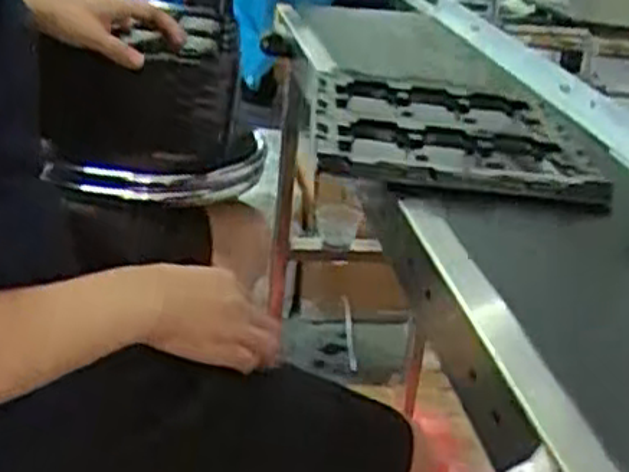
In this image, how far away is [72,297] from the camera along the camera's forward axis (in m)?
0.598

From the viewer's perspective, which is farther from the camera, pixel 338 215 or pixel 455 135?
pixel 338 215

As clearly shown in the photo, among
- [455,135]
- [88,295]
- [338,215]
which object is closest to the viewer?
[88,295]

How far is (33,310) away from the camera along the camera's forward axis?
0.559 metres

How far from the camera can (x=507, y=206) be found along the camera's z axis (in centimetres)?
69.4

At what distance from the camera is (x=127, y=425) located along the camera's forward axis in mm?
619

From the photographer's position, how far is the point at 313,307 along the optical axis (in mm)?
2135

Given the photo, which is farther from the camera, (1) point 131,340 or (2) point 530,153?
(2) point 530,153

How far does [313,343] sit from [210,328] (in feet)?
4.853

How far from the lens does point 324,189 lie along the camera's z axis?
149.3 centimetres

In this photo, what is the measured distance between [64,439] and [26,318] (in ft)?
0.379

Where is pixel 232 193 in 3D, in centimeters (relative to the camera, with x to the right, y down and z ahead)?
(-10.1, -5.3, 109.0)

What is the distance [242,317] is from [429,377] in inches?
48.64

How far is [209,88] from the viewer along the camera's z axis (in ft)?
2.990

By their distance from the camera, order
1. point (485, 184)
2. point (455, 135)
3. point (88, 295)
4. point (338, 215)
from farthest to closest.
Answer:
point (338, 215) → point (455, 135) → point (485, 184) → point (88, 295)

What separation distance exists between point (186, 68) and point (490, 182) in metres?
0.348

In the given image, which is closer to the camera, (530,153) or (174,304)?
(174,304)

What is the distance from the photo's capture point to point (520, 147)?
0.798 m

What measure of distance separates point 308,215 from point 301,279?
0.487 meters

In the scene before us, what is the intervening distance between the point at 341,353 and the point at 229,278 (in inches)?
56.16

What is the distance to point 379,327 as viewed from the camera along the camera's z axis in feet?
6.823

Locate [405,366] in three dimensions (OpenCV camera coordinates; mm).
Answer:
(209, 301, 2038)

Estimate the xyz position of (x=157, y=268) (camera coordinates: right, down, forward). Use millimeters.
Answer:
(-121, 25, 681)
